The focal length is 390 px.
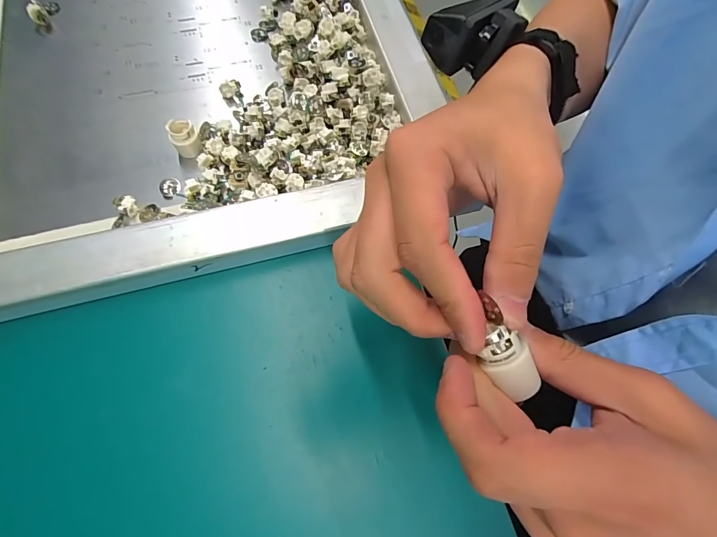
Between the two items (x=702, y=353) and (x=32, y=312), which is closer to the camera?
(x=702, y=353)

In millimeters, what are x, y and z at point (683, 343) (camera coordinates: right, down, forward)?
(184, 43, 221)

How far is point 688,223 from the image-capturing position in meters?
0.228

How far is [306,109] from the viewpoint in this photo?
1.050ft

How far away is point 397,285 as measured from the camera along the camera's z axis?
0.161m

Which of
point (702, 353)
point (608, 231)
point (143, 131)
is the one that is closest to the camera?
point (702, 353)

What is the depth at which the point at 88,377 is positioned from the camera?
0.264 meters

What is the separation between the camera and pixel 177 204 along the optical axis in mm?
303

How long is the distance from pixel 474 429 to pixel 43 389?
27.0 cm

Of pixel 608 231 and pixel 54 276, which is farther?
pixel 608 231

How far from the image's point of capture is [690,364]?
0.219 meters

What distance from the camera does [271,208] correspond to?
278 millimetres

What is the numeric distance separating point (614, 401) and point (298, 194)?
22.0cm

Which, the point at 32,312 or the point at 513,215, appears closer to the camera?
the point at 513,215

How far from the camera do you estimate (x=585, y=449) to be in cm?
12.1

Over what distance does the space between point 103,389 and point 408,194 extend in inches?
9.72

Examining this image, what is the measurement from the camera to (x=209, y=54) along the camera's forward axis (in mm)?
361

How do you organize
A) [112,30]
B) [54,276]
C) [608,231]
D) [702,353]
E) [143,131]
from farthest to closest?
[112,30], [143,131], [608,231], [54,276], [702,353]

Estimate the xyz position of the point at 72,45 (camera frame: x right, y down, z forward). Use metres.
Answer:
(-0.258, -0.202, 0.358)

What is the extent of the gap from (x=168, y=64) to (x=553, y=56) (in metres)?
0.317

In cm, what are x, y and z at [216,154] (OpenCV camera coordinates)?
(-11.2, -9.0, 31.1)

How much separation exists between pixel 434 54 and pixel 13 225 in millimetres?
312
